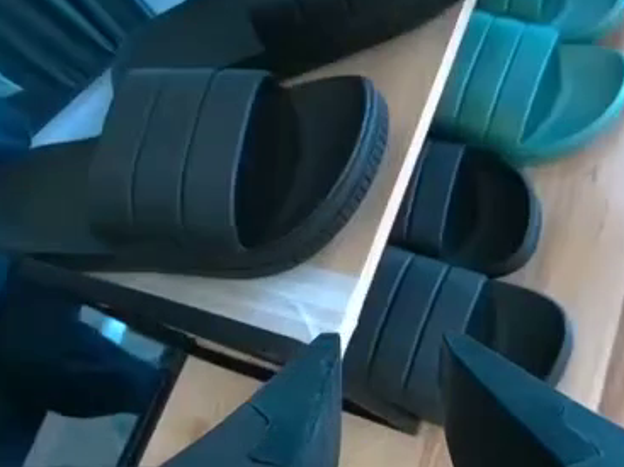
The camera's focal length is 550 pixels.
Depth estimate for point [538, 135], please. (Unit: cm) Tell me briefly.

Looks like 40.2 cm.

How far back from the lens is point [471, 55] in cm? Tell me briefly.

Approximately 40.7 cm.

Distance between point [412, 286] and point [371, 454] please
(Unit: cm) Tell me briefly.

They're about 12.2 cm apart.

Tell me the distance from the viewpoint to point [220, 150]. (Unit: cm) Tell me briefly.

Roughly 25.9 cm.

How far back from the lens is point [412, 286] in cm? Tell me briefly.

Roughly 34.7 cm.

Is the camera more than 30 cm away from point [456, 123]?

Yes.

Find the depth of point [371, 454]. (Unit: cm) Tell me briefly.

Estimated at 36.8 cm.

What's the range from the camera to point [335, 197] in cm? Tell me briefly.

Around 25.4 cm.

